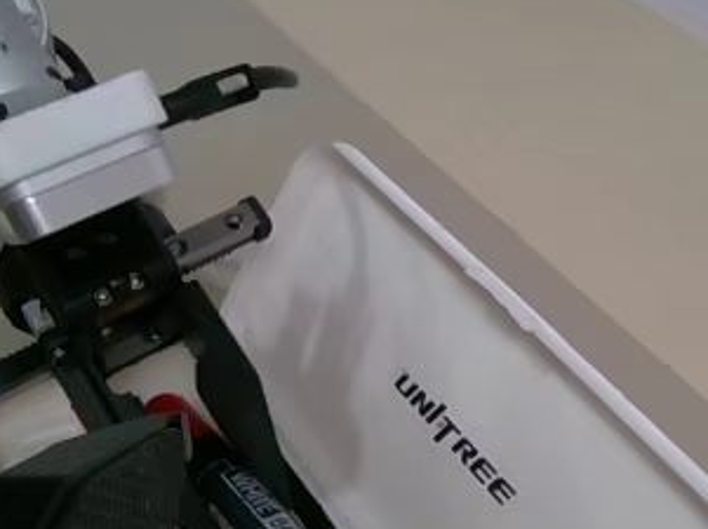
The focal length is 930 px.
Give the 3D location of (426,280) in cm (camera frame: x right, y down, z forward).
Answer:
(2.3, 0.5, 28.9)

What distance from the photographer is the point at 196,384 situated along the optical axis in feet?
0.928

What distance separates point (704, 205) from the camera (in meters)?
0.537

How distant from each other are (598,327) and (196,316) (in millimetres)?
215

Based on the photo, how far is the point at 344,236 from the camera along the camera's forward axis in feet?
1.029

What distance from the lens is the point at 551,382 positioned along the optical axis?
0.830 ft

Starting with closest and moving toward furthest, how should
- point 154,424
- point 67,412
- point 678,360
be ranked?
point 154,424 → point 67,412 → point 678,360

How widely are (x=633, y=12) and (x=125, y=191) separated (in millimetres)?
665

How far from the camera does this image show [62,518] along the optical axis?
0.072 meters

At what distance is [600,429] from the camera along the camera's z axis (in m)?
0.238

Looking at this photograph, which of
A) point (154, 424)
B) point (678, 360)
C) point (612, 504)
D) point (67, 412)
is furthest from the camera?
point (678, 360)

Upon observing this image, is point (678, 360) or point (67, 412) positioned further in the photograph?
point (678, 360)

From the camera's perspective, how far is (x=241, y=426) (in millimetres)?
271

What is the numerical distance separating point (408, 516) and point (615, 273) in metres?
0.222

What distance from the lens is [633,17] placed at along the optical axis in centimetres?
79.0

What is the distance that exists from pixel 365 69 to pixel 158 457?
0.526 m

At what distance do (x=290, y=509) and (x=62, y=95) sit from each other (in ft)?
0.457

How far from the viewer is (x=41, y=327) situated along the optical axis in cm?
27.7

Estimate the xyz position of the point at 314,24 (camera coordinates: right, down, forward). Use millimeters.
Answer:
(-25, -159, 641)

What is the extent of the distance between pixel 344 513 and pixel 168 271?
3.81 inches

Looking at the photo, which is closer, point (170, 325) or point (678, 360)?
point (170, 325)

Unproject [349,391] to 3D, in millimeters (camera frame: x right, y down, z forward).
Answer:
(-1, 43, 309)
